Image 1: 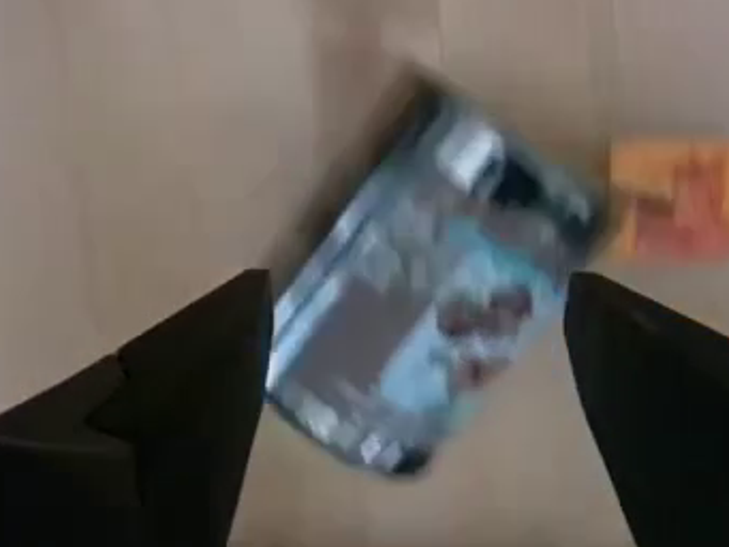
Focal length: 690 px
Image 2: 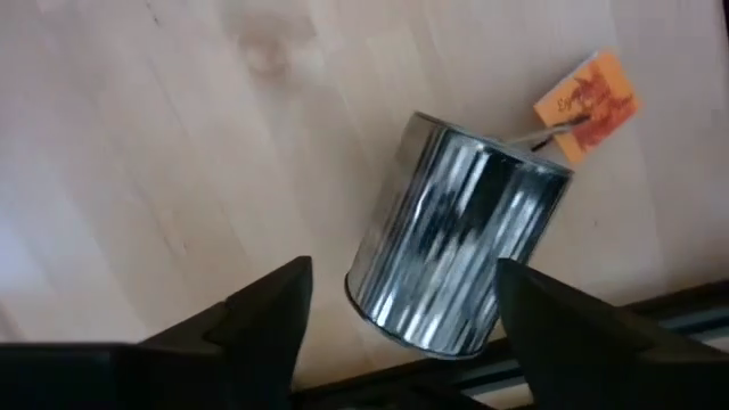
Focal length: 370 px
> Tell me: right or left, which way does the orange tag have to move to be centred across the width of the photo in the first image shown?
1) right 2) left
2
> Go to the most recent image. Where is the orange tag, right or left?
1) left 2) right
2
